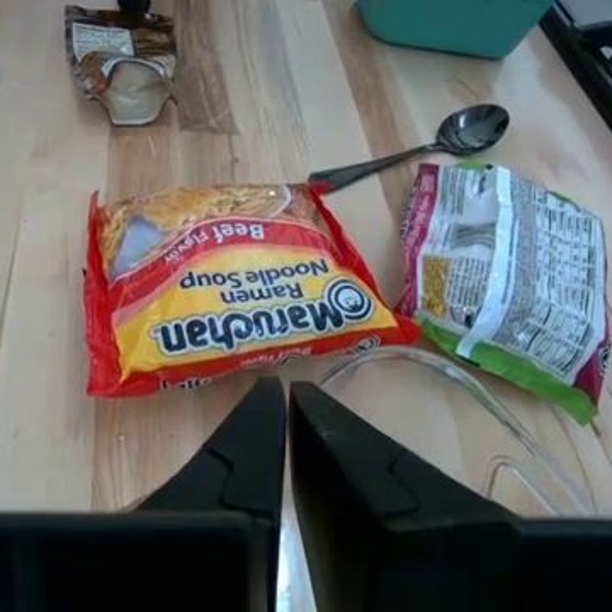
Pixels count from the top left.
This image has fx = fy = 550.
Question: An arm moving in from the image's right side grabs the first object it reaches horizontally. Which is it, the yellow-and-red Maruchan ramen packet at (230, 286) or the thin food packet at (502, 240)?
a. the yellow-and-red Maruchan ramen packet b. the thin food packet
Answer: b. the thin food packet

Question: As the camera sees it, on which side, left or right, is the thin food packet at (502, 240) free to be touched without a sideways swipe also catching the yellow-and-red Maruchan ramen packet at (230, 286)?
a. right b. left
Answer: a. right

